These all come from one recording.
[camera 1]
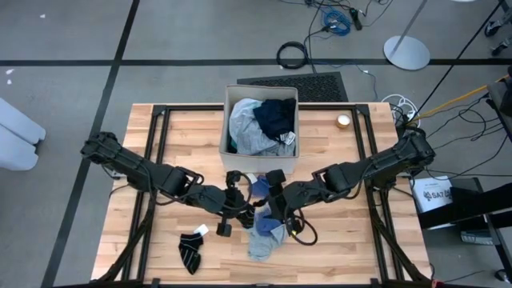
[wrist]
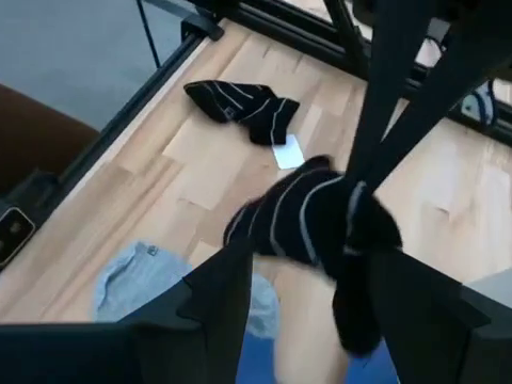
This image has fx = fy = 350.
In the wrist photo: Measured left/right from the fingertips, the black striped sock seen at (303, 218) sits 0.1 inches left.
